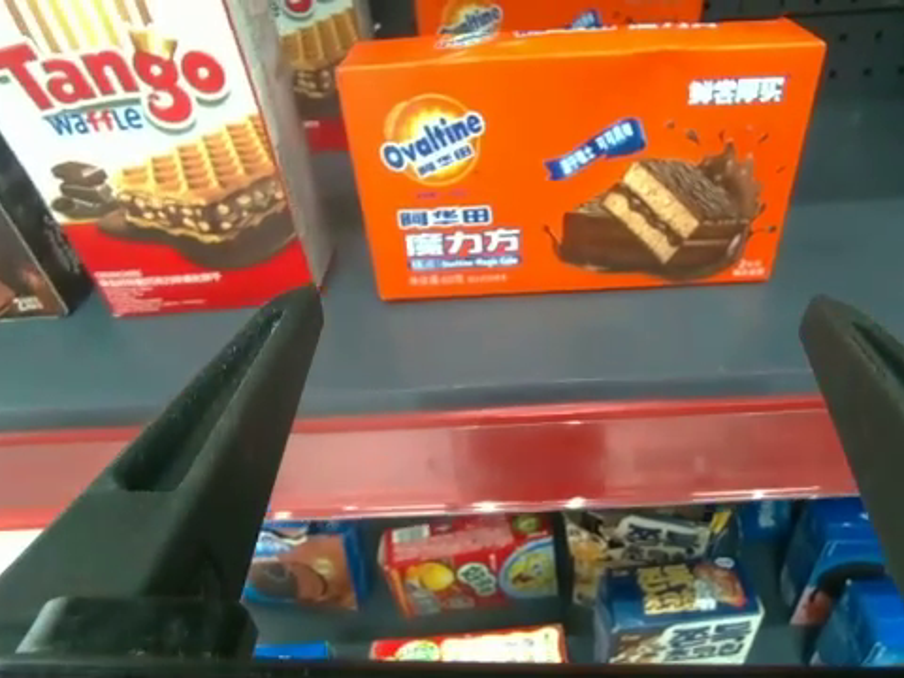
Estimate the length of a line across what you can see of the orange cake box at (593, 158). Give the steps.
True size ≈ 17.3 cm
Edge pixels: (355, 170), (801, 148)
Size in pixels = √((801 - 355)² + (170 - 148)²) = 447 px
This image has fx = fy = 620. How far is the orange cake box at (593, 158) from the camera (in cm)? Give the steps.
Depth = focal length × true size / size in pixels = 620 × 17.3 / 447 = 24.0 cm
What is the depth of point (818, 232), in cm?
30.3
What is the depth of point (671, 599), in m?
0.428
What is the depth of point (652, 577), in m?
0.444
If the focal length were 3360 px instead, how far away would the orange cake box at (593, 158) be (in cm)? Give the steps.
Depth = focal length × true size / size in pixels = 3360 × 17.3 / 447 = 130.0 cm
